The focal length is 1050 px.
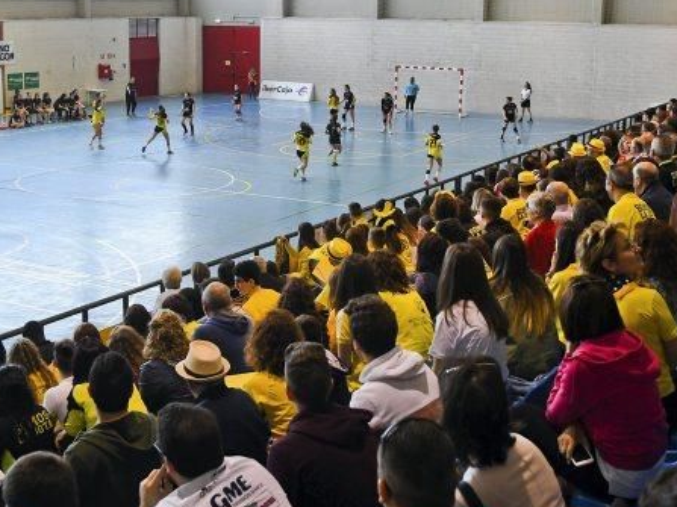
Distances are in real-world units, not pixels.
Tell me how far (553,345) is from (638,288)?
1.32 metres

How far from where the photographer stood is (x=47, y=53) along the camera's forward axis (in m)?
43.3

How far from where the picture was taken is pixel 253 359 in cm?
624

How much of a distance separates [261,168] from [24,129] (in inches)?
527

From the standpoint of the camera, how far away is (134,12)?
1914 inches

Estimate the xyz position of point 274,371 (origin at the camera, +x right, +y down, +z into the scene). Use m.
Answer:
(-0.38, 0.70, 6.19)

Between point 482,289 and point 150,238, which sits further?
point 150,238

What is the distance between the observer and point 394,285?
25.9 feet

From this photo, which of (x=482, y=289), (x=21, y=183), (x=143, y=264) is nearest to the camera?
(x=482, y=289)

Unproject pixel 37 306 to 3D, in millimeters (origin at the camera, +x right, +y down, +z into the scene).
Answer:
(-4754, 837, 16395)

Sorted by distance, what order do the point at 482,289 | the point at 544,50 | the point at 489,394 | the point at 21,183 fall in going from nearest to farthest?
the point at 489,394, the point at 482,289, the point at 21,183, the point at 544,50

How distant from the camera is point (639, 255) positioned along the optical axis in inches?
247

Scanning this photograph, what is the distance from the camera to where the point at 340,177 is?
2830 centimetres

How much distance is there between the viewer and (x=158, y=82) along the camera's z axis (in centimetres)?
5021

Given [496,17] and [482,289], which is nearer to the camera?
[482,289]

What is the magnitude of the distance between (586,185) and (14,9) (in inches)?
1404

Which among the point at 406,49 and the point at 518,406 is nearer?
the point at 518,406

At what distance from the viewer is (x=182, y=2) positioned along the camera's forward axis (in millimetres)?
51172

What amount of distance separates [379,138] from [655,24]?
12.2 m

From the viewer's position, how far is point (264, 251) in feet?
65.5

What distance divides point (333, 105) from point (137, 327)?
83.3 feet

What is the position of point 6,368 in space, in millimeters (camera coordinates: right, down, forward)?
(-2081, 723, 6516)

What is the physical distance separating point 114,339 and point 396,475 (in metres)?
4.78
